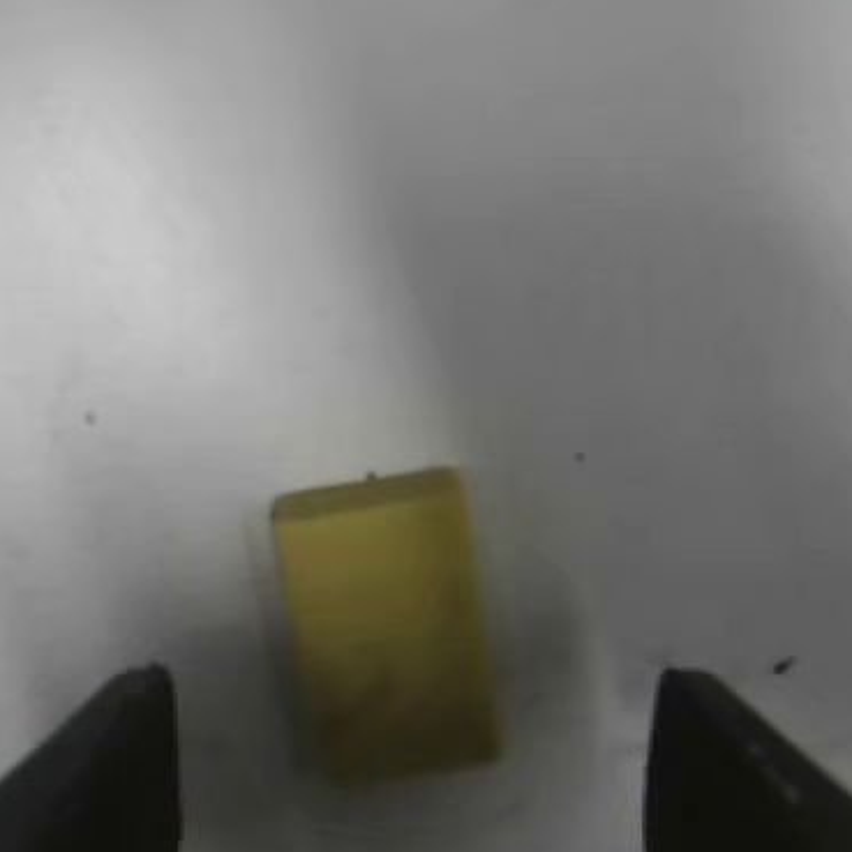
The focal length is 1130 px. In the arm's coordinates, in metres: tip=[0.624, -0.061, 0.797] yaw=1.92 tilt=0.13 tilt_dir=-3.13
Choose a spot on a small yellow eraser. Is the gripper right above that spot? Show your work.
Small yellow eraser: at (382, 619)
Where the gripper would land: (400, 681)
Gap right in the picture ≈ -0.003 m
Gap up in the picture ≈ 0.007 m
Picture right, in the arm's axes = (cos(yaw), sin(yaw)) = (cos(1.92), sin(1.92)) = (-0.342, 0.940)
Picture up, in the arm's axes = (-sin(yaw), cos(yaw)) = (-0.940, -0.342)
Move = gap right × picture right + gap up × picture up = -0.003 × (-0.342, 0.940) + 0.007 × (-0.940, -0.342) = (-0.006, -0.005) m
Target = tip + move = (0.624, -0.061) + (-0.006, -0.005) = (0.618, -0.066) m
Length of the move = √((-0.006)² + (-0.005)²) = 0.008 m
Lined up (within 0.02 m)? 0.008 < 0.02, so yes
